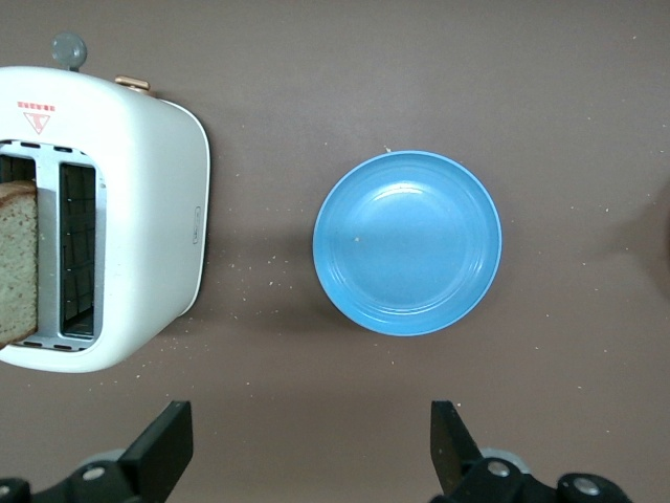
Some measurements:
- A crop window starts centred on the image; to bring it closer to the toaster, should it slide left or right?
- left
- If the toaster were pushed farther away from the gripper in the camera view, which side of the gripper would it end up on, right or left?
- left
